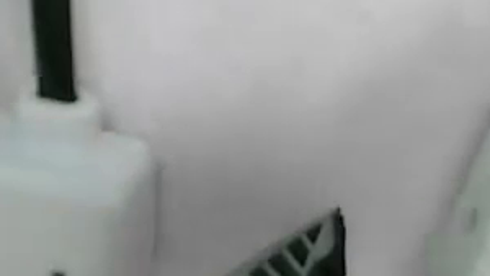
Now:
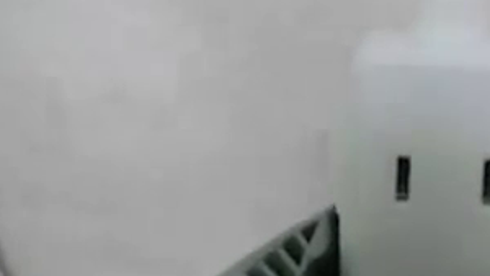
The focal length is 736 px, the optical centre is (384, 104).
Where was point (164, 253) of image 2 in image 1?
out of view
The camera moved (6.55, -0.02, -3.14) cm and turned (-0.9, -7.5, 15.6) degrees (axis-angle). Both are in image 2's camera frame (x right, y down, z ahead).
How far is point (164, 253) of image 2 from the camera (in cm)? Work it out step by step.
In image 1: out of view, so can't triangulate
Depth by eye: about 16.6 cm
